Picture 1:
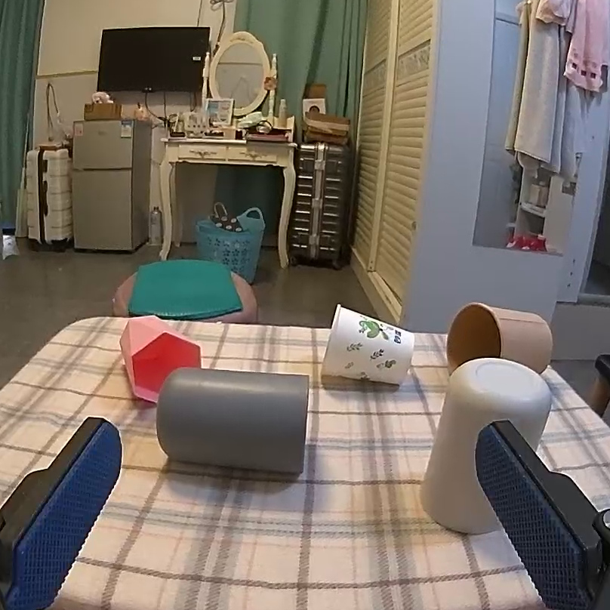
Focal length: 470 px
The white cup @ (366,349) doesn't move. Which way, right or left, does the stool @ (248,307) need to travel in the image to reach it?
right
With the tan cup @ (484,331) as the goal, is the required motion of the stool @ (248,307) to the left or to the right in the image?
right
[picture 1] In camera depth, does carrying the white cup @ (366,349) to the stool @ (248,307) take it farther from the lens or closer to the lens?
farther
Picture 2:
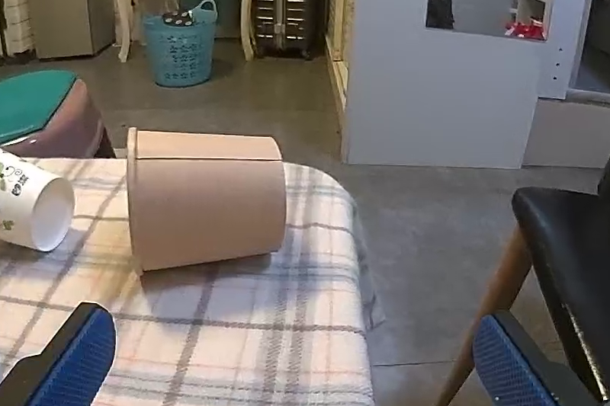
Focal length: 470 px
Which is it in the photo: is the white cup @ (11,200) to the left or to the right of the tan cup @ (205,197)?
left
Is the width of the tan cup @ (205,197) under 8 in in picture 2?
yes
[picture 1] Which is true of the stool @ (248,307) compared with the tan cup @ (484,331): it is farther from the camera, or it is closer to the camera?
farther
